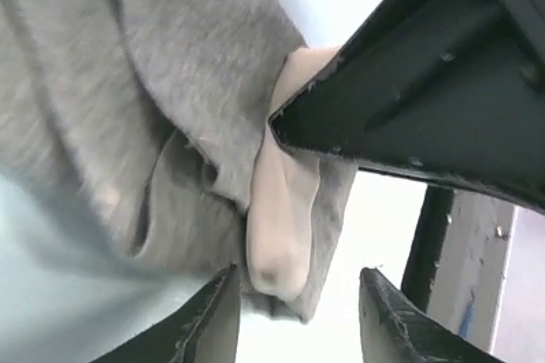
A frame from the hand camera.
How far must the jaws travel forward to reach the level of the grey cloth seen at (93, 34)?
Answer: Approximately 20 millimeters
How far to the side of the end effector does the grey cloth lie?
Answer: 42 millimeters to the left
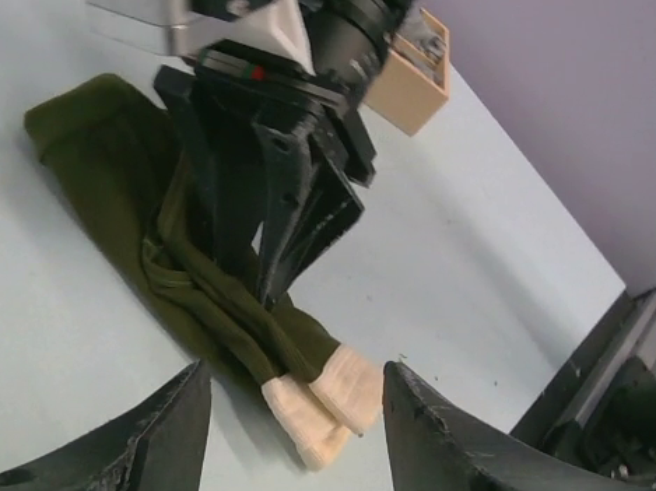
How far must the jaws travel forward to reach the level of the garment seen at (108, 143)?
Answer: Approximately 179 millimeters
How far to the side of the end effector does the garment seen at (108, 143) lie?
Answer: 103 millimeters to the left
